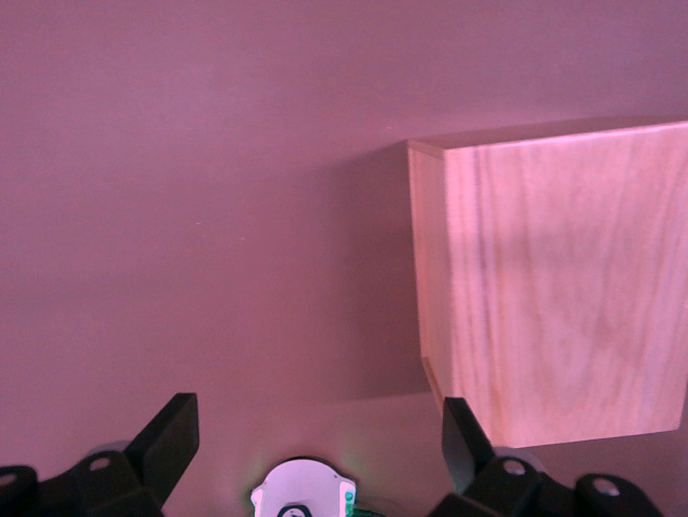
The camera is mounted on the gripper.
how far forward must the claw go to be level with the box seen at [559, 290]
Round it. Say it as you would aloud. twenty-five centimetres
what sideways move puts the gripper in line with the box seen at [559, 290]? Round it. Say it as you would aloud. twenty-two centimetres to the right
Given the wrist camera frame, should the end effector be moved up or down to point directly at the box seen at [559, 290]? up
